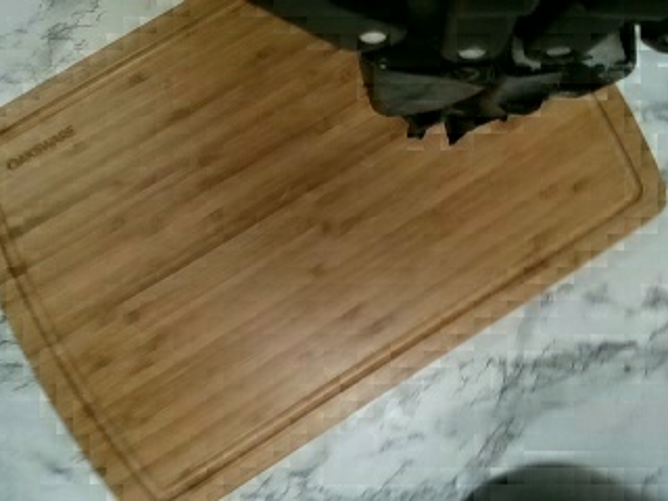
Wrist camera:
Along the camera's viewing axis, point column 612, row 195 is 17.0 inches out.
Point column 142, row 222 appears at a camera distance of 16.6 inches.
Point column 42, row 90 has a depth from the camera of 17.3 inches.
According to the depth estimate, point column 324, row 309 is 16.3 inches from the camera.
